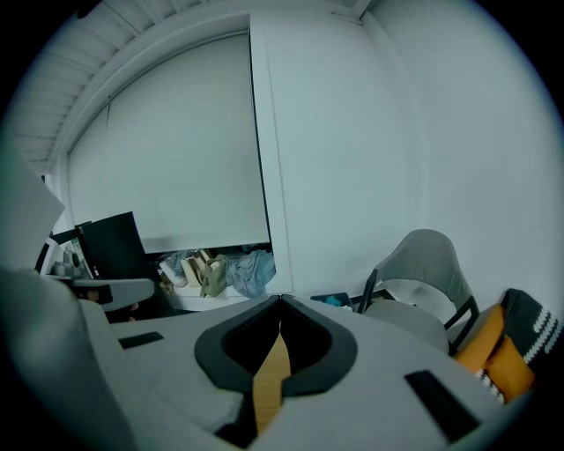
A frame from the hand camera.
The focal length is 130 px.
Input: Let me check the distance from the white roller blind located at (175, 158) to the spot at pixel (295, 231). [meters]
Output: Around 1.061 meters, point to point.
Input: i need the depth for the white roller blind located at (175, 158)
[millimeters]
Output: I'd estimate 806 millimeters.
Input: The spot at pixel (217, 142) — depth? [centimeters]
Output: The camera is 80.7 centimeters from the spot at pixel (217, 142).
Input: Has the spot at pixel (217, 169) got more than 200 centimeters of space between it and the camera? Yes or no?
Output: No
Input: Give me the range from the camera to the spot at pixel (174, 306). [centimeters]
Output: Depth: 94.9 centimeters.
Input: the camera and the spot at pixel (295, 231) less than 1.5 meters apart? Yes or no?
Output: Yes
